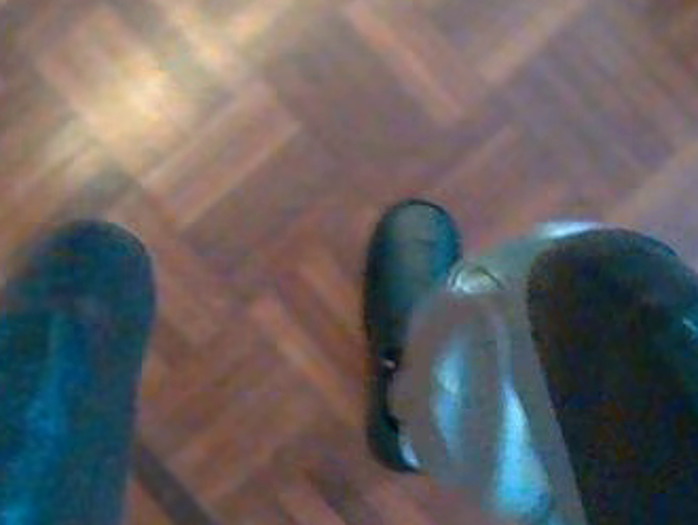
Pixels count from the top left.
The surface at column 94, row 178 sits 662 mm from the camera.
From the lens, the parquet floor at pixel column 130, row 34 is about 660 mm away.
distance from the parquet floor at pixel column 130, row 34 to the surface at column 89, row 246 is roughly 618 mm
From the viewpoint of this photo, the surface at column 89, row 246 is 87 mm away.
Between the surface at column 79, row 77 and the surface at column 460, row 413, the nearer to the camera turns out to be the surface at column 460, row 413.
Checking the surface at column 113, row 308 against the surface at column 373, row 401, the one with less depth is the surface at column 113, row 308.
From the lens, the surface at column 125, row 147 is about 662 mm away.
